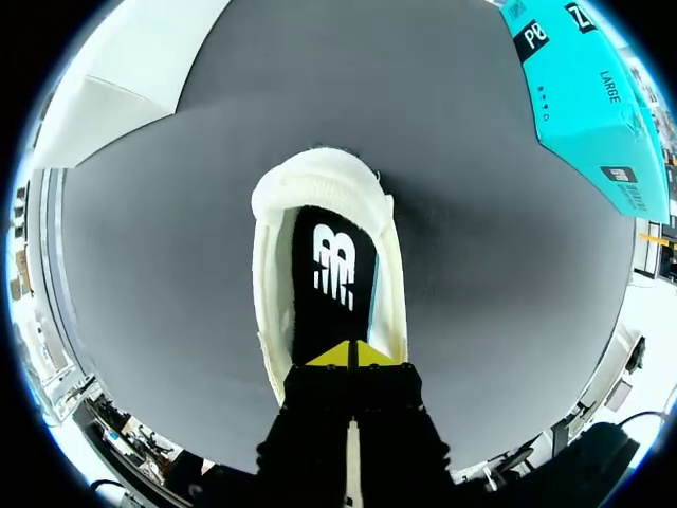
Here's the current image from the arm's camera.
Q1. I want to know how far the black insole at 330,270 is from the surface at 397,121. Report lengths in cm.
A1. The distance is about 13.6 cm.

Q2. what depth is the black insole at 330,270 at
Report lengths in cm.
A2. Roughly 15.0 cm from the viewpoint.

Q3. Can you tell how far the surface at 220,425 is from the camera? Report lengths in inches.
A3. That's 9.3 in.

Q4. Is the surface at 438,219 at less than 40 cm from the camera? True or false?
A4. True.

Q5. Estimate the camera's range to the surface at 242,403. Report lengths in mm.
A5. 221 mm.

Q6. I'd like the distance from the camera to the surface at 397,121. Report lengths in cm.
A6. I'd say 16.0 cm.

